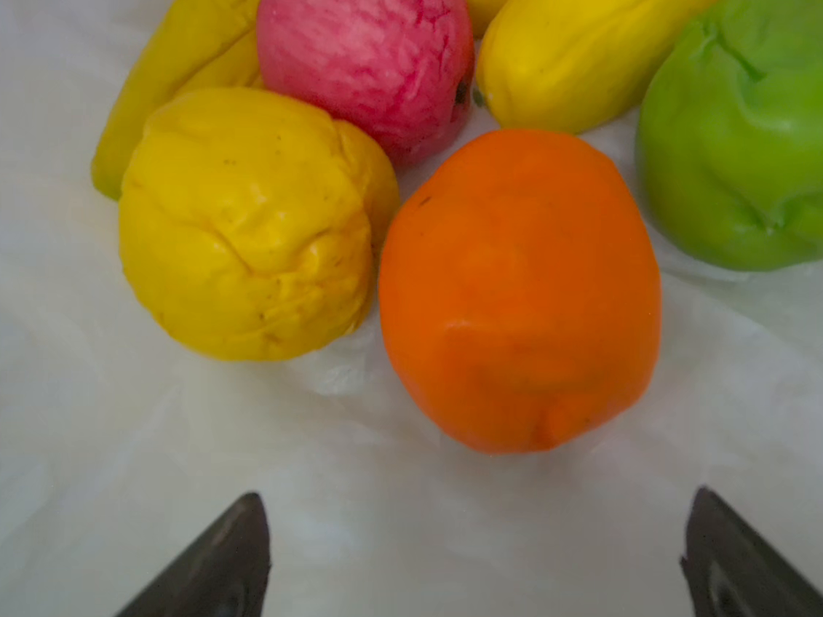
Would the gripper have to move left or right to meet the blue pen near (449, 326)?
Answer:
Not in this picture
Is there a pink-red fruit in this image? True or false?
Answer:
True
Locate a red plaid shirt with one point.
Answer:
Not in this picture
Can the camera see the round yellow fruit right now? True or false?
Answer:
True
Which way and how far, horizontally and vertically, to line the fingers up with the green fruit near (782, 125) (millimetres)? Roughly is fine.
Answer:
right: 73, up: 58
